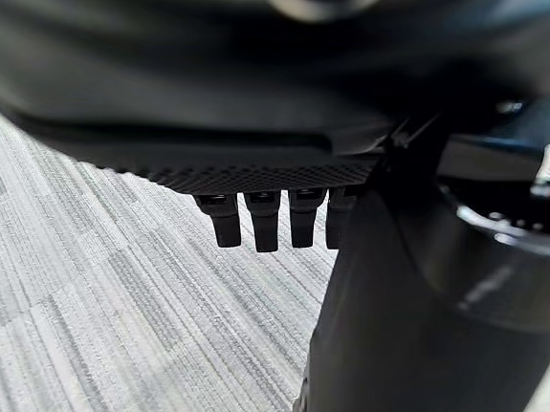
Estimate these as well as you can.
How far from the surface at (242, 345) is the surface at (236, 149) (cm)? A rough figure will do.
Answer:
45 cm.
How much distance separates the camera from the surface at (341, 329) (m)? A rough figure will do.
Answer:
0.08 m.
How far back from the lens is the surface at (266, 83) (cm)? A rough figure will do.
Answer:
5 cm.
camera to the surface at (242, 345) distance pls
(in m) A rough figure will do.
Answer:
0.45 m.
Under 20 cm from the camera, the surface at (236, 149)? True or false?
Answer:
True.
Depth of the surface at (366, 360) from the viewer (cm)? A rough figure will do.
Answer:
7 cm.
